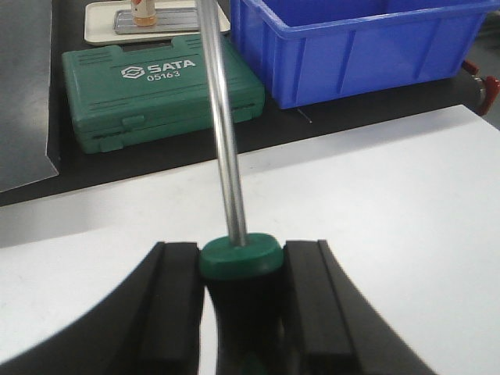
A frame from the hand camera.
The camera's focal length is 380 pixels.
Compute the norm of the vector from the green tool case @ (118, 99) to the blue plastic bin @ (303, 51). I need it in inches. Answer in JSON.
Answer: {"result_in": 13.2}
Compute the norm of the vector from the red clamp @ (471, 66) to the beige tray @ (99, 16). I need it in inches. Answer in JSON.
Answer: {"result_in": 38.3}
